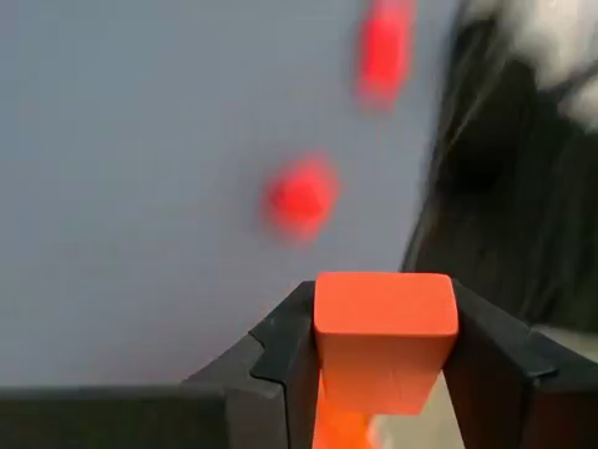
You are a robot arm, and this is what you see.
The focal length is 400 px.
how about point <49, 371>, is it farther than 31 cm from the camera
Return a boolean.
false
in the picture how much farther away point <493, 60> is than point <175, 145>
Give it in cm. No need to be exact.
8 cm
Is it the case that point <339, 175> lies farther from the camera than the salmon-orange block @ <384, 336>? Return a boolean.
true
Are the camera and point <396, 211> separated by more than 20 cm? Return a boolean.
true
